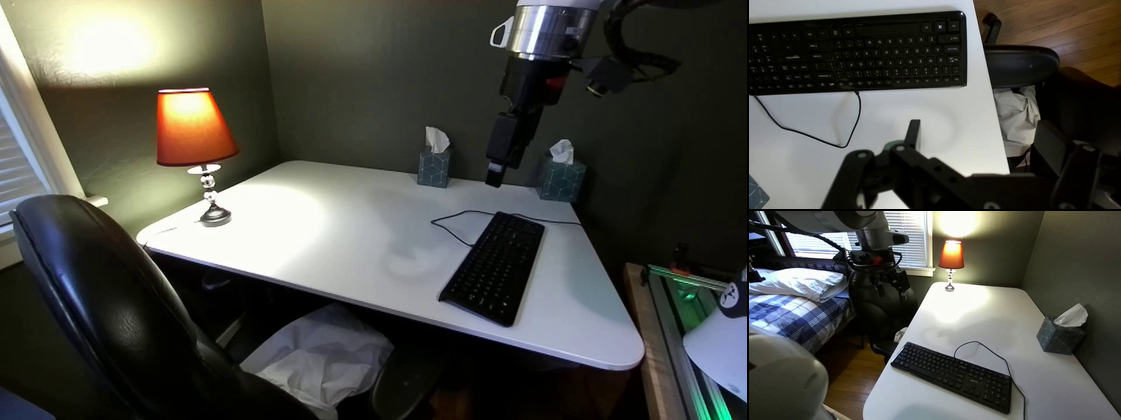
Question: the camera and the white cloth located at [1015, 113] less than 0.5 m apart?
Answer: no

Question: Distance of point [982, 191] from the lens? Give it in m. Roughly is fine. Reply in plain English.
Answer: The z-distance from the camera to point [982, 191] is 0.08 m.

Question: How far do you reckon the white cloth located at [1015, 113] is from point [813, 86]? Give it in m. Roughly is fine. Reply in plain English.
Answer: Point [813, 86] lies at a distance from the white cloth located at [1015, 113] of about 0.54 m.

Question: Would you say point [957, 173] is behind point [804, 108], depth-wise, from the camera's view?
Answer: no

